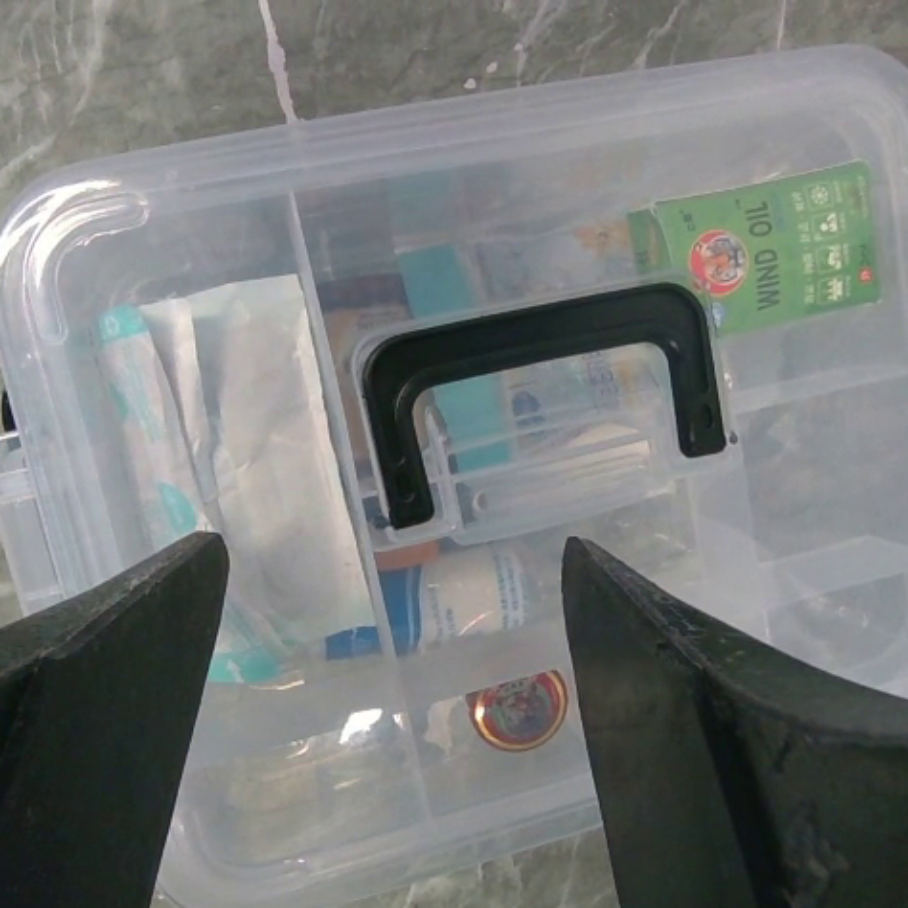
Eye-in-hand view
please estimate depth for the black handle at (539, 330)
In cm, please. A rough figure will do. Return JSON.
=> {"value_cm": 16}
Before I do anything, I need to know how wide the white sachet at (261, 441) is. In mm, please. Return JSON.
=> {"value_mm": 26}
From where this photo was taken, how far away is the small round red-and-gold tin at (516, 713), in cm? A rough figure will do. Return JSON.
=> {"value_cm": 19}
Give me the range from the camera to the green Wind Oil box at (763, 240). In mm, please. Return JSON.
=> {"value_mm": 175}
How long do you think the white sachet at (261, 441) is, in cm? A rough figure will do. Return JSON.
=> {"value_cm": 8}
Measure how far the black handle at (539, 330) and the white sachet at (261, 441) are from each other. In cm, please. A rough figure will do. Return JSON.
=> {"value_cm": 6}
